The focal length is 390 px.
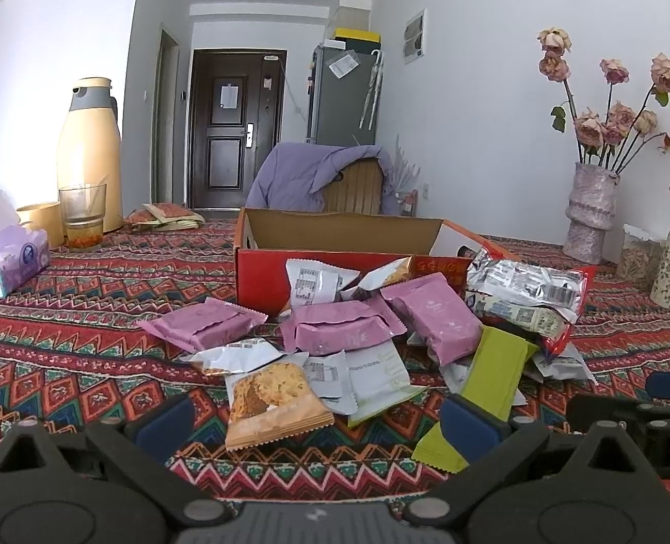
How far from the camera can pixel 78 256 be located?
51.8 centimetres

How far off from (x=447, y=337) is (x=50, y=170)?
315.1 centimetres

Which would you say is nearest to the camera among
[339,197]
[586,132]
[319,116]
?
[586,132]

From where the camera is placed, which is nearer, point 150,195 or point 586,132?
point 586,132

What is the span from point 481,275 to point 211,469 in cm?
29.4

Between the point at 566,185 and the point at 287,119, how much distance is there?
415.6cm

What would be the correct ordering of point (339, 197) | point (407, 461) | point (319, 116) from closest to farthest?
point (407, 461)
point (339, 197)
point (319, 116)

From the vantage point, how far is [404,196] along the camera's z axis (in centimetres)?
235.0

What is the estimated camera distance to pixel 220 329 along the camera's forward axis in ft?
1.004

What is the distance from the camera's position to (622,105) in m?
0.606

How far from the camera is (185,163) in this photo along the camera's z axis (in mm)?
4437

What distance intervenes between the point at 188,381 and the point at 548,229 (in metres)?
1.232

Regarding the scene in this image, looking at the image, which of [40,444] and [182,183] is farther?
[182,183]

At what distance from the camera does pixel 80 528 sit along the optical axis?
41 millimetres

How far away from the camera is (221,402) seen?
0.248 metres

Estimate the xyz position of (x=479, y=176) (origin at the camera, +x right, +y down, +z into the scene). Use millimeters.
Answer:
(636, -427, 1583)

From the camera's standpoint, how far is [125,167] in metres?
2.579

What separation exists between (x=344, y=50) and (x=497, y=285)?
125.10 inches

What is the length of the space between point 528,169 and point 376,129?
2.127m

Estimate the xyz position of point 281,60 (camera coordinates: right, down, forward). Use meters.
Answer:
(-0.642, -2.697, 4.342)

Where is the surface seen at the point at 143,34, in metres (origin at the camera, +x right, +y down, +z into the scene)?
(-1.512, -1.981, 2.428)

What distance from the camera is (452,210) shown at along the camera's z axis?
72.31 inches

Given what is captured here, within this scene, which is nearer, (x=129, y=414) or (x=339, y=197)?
(x=129, y=414)
